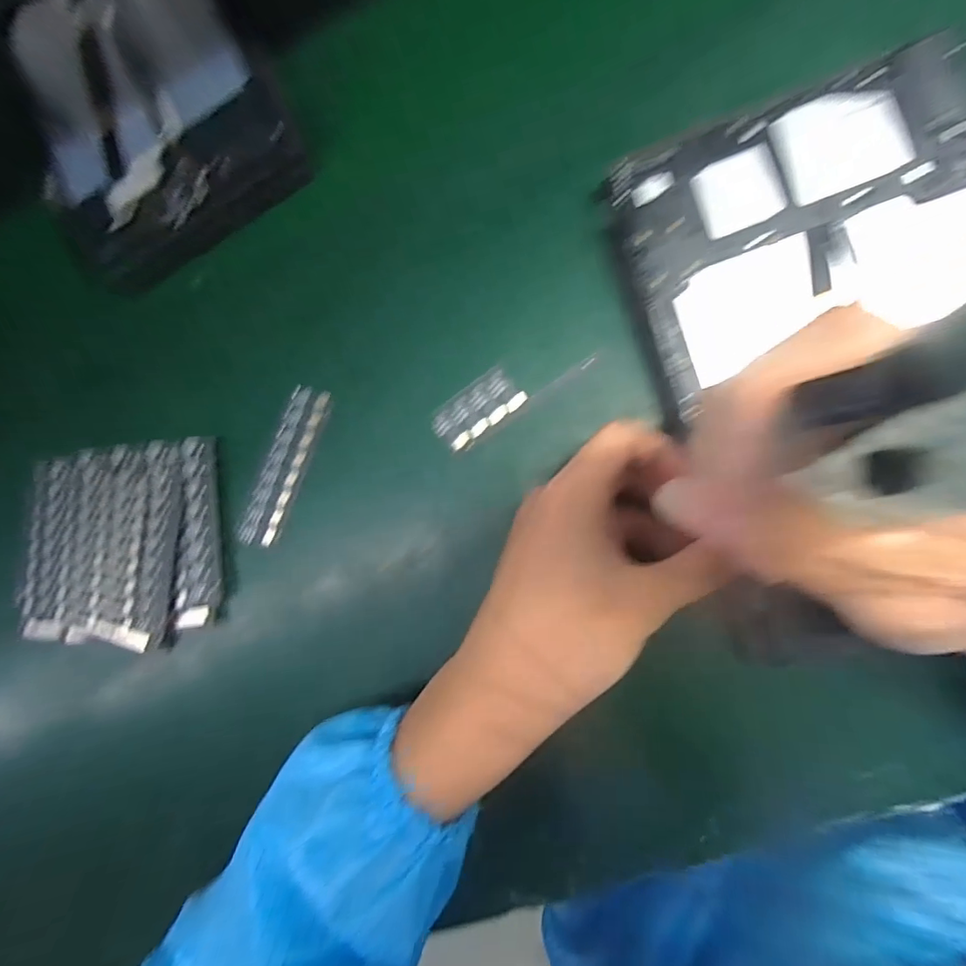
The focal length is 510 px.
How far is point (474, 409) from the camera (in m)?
0.279
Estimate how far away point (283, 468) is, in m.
0.298
